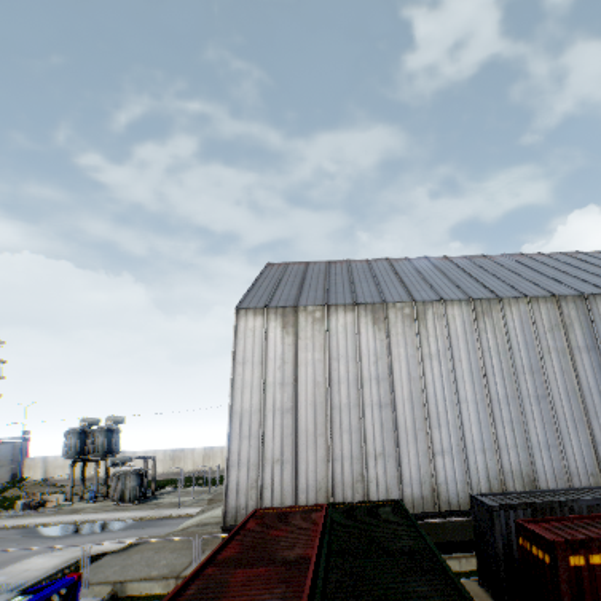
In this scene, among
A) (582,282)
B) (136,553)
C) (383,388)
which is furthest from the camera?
(582,282)

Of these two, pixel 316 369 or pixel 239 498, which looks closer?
pixel 239 498

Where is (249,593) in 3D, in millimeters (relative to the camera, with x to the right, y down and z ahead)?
(-850, 5294, 9425)

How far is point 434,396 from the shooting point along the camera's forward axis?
22525 millimetres

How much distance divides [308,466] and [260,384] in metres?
4.23

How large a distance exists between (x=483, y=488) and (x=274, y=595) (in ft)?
46.8

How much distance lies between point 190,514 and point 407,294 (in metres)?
24.1

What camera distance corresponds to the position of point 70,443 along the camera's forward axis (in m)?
49.8

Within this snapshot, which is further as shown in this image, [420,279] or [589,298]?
[420,279]

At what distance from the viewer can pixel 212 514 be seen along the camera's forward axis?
1340 inches

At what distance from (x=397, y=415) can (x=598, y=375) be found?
9680 millimetres

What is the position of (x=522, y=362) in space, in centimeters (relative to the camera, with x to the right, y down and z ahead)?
(1048, 297, 2280)

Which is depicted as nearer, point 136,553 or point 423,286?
point 136,553

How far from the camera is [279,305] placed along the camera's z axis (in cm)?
2552

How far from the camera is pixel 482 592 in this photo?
1651 centimetres

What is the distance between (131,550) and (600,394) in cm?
2295

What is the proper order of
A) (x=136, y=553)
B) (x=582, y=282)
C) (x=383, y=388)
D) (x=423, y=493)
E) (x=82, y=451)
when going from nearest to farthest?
(x=423, y=493), (x=383, y=388), (x=136, y=553), (x=582, y=282), (x=82, y=451)

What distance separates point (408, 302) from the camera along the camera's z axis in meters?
24.7

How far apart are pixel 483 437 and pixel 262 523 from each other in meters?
10.7

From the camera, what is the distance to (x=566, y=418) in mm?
21467

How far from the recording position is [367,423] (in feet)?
73.2

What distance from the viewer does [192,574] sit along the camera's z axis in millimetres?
10643

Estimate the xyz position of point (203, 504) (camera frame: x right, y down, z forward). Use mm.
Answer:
(-7445, 16392, 42382)
